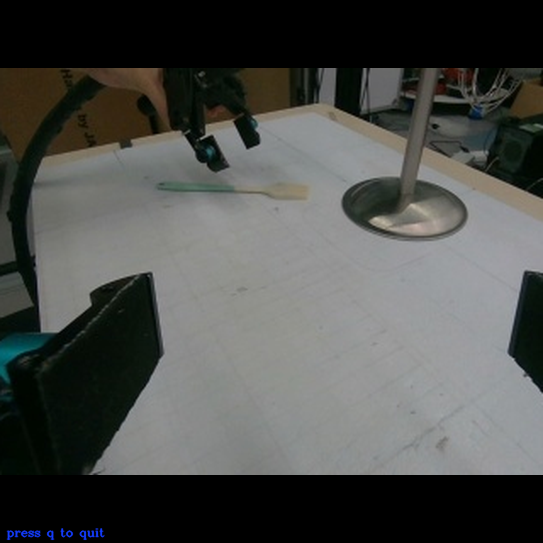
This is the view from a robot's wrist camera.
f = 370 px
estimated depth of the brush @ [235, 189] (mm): 487
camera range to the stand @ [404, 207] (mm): 416
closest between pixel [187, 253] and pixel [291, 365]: pixel [291, 365]
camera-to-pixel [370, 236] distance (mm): 390
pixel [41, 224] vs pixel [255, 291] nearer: pixel [255, 291]
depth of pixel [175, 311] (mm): 321
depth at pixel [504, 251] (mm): 356
